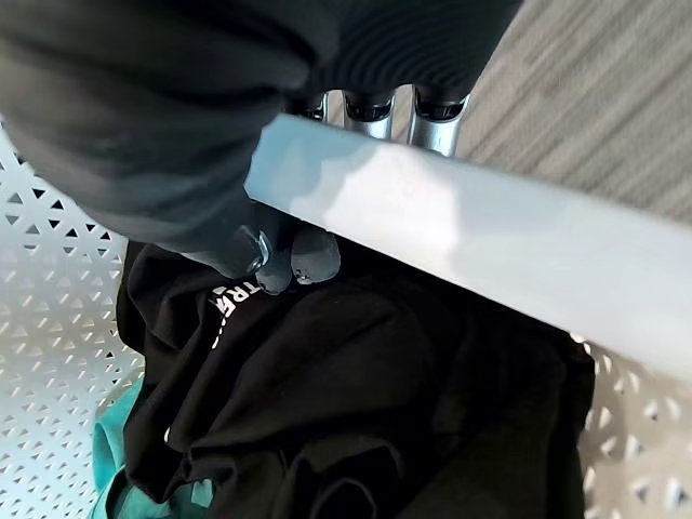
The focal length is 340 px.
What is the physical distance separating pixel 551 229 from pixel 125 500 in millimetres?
241

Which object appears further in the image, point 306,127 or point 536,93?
point 536,93

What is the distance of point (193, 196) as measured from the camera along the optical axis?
0.224ft

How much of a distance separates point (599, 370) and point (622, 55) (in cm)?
75.0

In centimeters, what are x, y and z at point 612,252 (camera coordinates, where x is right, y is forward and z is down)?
(5.9, 7.1, -0.5)

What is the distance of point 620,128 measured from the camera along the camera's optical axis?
0.569 meters

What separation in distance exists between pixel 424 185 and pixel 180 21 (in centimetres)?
5.7

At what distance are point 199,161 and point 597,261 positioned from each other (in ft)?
0.272

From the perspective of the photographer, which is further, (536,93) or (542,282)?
(536,93)

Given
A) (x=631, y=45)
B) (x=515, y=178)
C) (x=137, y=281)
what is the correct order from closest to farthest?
(x=515, y=178) < (x=137, y=281) < (x=631, y=45)

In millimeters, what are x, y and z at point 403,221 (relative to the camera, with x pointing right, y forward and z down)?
(18, 85, -14)

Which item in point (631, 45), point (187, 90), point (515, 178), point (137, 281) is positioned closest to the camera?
point (187, 90)

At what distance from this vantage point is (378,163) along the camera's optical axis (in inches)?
3.26

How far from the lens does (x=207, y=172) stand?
0.215 ft

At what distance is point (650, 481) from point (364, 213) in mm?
98

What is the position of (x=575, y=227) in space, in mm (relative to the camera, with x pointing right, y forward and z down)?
(52, 73, -10)

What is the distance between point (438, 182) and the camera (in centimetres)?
8.1

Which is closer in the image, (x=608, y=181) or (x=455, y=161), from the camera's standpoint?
(x=455, y=161)

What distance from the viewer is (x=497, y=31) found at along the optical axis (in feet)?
0.234

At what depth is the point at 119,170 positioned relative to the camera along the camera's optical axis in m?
0.055

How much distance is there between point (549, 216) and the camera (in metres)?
0.074

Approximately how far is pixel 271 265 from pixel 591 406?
106mm

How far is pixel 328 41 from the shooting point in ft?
0.187
